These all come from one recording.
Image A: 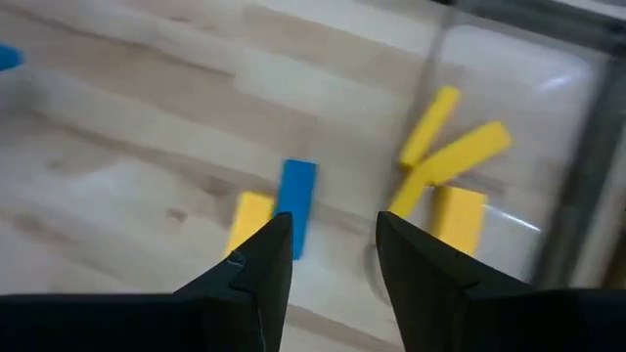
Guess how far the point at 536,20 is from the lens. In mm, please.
281 mm

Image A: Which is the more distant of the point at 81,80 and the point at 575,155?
The point at 81,80

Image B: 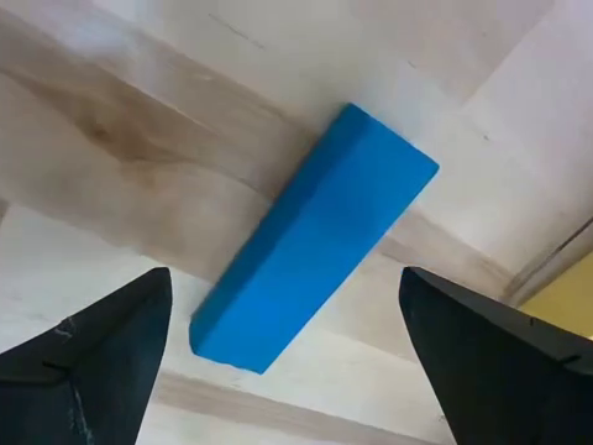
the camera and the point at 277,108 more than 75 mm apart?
Yes

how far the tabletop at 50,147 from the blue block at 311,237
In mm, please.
75 mm

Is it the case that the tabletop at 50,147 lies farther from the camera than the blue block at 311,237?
No

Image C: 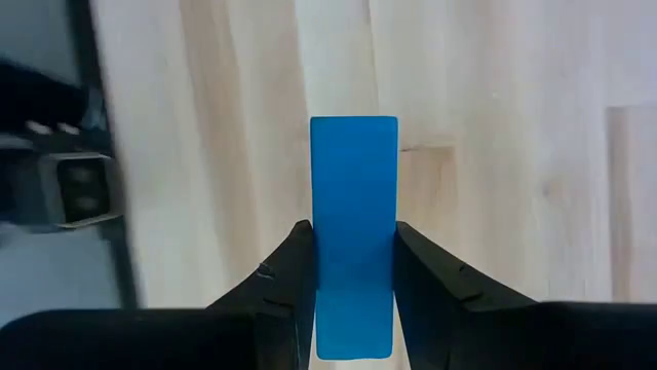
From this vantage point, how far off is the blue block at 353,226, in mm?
95 mm

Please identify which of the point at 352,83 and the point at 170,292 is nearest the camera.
The point at 352,83

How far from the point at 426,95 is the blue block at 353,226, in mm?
137 mm

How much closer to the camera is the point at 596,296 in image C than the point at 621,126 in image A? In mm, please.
67 mm

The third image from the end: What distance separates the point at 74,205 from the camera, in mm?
326 mm

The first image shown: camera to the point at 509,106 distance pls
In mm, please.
291 mm

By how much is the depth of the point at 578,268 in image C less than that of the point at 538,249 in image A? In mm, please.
81 mm

